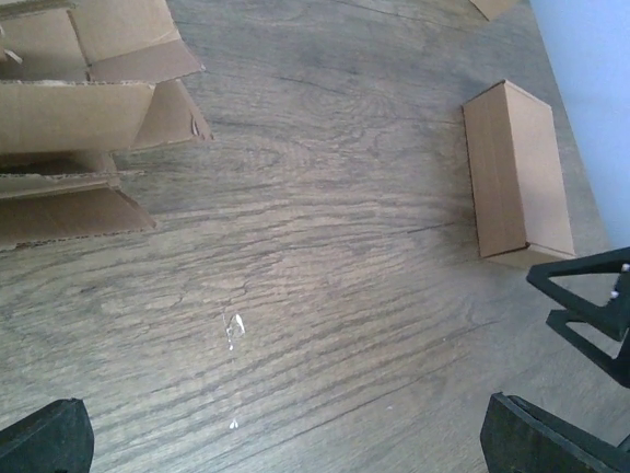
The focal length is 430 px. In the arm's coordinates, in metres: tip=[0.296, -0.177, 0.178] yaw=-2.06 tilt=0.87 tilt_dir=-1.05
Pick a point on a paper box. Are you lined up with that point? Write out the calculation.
Paper box: at (515, 170)
Going straight down, the gripper lands at: (123, 402)
Error right in the image ≈ 0.343 m
Error up in the image ≈ 0.210 m
Image right, in the arm's axes = (cos(yaw), sin(yaw)) = (cos(-2.06), sin(-2.06)) = (-0.470, -0.883)
Image up, in the arm's axes = (-sin(yaw), cos(yaw)) = (0.883, -0.470)
Move = error right × image right + error up × image up = 0.343 × (-0.470, -0.883) + 0.210 × (0.883, -0.470) = (0.024, -0.402) m
Target = tip + move = (0.296, -0.177) + (0.024, -0.402) = (0.320, -0.579) m
Distance to move = √(0.024² + (-0.402)²) = 0.403 m
Lined up (within 0.02 m)? 0.403 ≥ 0.02, so no
